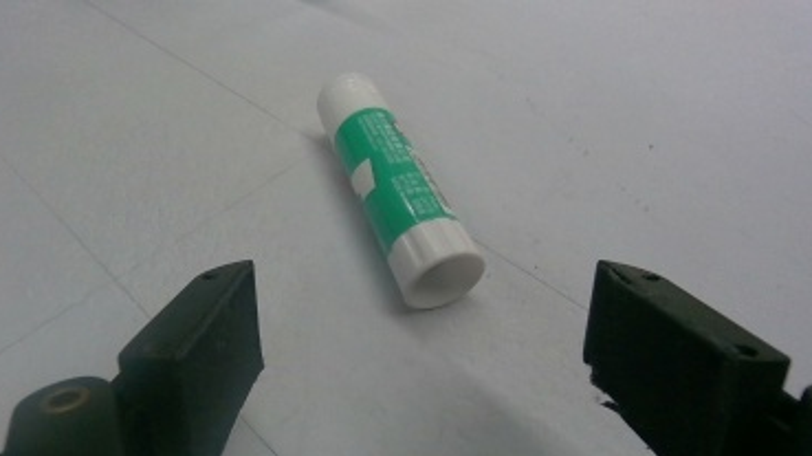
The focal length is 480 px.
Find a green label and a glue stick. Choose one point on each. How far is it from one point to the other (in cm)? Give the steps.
Green label: pixel (392, 181), depth ≈ 14.8 cm
Glue stick: pixel (428, 245), depth ≈ 13.4 cm
Offset across the image ≈ 2.2 cm
Depth offset = 14.8 - 13.4 = 1.4 cm
Distance = sqrt(offset across the image^2 + depth offset^2) = sqrt(2.2^2 + 1.4^2) = 2.6 cm
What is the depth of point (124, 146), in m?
0.20
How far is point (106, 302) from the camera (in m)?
0.15
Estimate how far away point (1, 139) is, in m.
0.20
